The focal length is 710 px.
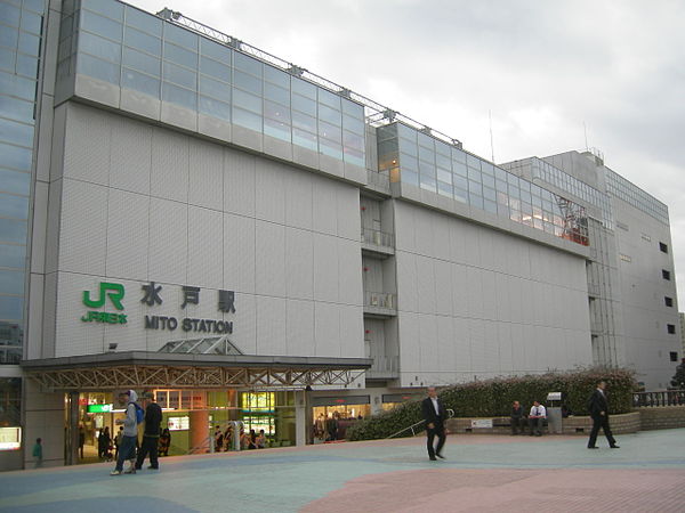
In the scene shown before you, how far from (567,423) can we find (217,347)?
529 inches

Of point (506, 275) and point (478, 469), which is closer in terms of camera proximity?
point (478, 469)

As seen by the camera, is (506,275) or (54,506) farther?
(506,275)

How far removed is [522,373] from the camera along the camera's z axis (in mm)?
52156

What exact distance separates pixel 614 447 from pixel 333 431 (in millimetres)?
21361

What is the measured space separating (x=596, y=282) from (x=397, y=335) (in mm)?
33038

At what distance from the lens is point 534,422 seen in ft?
86.2

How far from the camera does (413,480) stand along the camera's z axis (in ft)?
38.7

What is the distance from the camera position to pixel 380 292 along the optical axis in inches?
1727

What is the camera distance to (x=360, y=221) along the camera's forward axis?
4156 cm

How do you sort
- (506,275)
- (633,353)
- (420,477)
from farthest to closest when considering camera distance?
(633,353) > (506,275) > (420,477)

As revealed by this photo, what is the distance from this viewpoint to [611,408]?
26.1 m

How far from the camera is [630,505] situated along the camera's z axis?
8539 mm

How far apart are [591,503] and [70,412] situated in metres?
23.2

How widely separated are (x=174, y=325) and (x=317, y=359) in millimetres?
6504

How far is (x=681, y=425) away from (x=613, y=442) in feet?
43.7

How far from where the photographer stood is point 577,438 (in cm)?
2345

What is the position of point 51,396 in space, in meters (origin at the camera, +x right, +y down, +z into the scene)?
(-11.06, 5.32, 26.91)

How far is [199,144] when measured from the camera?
108ft

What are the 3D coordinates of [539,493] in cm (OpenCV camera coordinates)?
(274, 330, 985)

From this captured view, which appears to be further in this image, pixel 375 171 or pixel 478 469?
pixel 375 171

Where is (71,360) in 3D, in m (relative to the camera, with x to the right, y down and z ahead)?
(-9.28, 3.57, 24.19)

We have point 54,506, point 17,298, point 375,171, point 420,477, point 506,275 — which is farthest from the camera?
point 506,275
